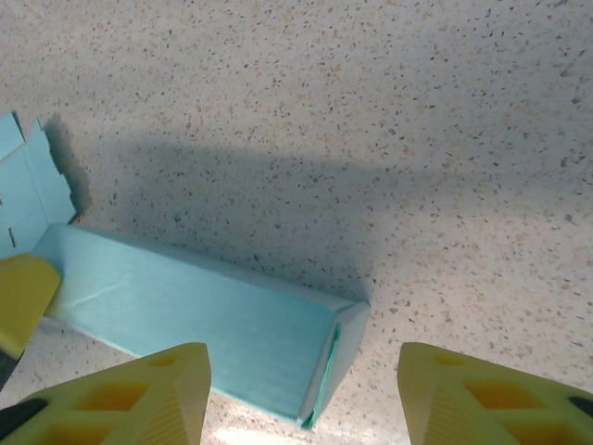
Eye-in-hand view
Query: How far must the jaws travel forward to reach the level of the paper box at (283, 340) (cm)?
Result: 3 centimeters.
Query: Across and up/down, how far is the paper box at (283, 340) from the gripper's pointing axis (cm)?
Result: Left 1 centimeter / down 2 centimeters.
